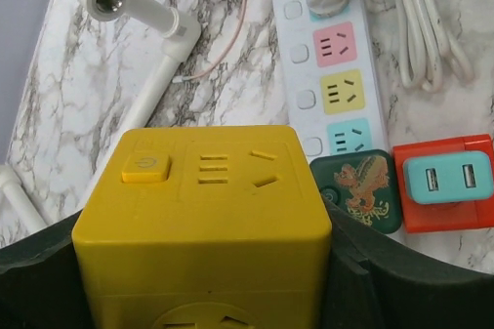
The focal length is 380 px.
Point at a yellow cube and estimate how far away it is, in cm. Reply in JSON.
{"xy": [202, 232], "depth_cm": 8.4}
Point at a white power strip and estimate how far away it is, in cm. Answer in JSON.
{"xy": [334, 101], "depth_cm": 32.5}
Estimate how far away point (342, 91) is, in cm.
32.2
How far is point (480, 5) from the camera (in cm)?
30.1
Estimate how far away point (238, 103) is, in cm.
41.3
